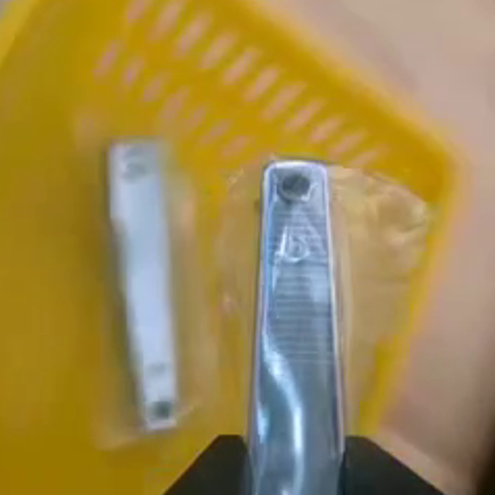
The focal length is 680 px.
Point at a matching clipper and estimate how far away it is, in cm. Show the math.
Position in the image: (140, 308)
Opposite edges: (135, 139), (152, 432)
Apparent size = √((152 - 135)² + (432 - 139)²) = 293 px
True size ≈ 8.5 cm
Depth = focal length · true size / apparent size = 680 · 8.5 / 293 = 19.7 cm
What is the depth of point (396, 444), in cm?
25.3
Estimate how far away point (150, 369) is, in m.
0.194
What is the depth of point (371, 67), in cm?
26.7
